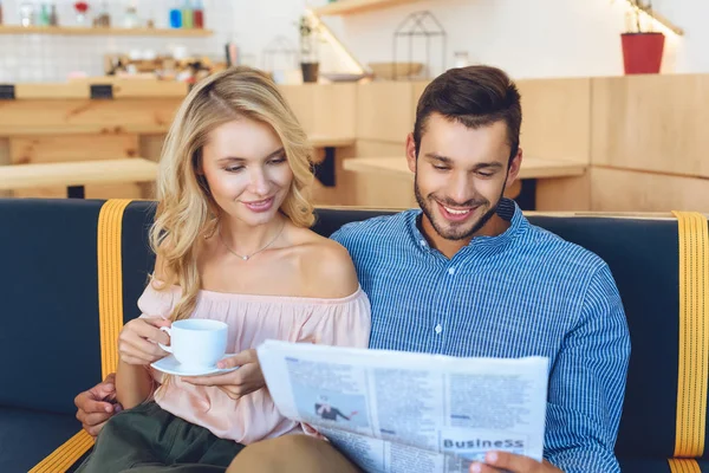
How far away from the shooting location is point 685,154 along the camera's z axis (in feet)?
8.46

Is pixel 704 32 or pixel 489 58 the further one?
pixel 489 58

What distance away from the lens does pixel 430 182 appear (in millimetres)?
1404

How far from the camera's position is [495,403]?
105 cm

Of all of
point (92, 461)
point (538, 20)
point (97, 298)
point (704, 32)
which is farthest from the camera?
point (538, 20)

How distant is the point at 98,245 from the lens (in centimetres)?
172

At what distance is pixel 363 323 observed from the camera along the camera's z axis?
148 cm

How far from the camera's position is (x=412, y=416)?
1.09m

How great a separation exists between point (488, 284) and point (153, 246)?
0.66 m

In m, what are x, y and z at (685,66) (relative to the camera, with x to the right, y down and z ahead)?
(1.11, -0.57, 2.91)

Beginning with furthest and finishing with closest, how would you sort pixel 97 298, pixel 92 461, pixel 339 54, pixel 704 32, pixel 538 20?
pixel 339 54 > pixel 538 20 > pixel 704 32 > pixel 97 298 > pixel 92 461

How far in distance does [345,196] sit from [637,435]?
3.47m

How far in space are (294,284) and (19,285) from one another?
62 centimetres

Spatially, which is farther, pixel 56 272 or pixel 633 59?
pixel 633 59

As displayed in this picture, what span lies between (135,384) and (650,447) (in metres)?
0.92

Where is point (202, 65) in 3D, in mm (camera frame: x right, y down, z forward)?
(-1208, -1359, 6941)

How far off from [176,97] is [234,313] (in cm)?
297

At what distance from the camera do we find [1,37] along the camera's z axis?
22.8ft

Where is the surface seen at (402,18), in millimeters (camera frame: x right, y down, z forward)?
(276, -1257, 5031)

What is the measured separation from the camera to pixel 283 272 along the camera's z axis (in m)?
1.54

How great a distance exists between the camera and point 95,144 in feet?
13.9

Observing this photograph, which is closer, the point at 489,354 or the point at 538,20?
the point at 489,354

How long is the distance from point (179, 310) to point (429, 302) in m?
0.43
